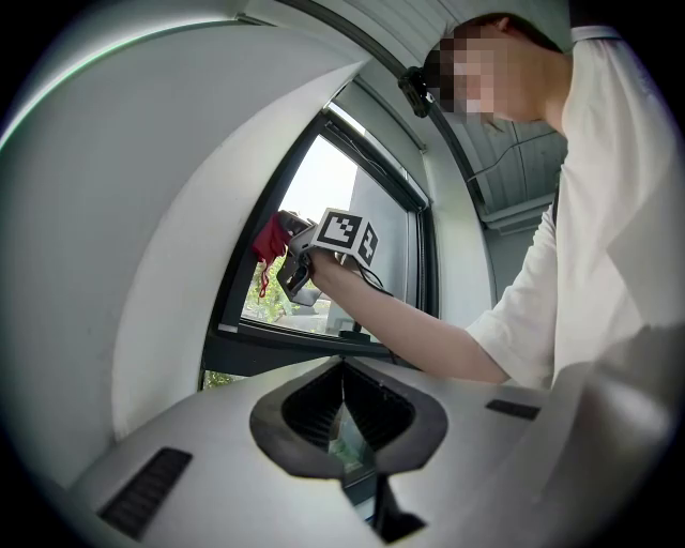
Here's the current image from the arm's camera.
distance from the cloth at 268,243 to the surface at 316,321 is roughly 10.2 inches
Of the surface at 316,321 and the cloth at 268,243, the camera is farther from the surface at 316,321.
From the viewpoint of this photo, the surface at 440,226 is 30.3 inches away.
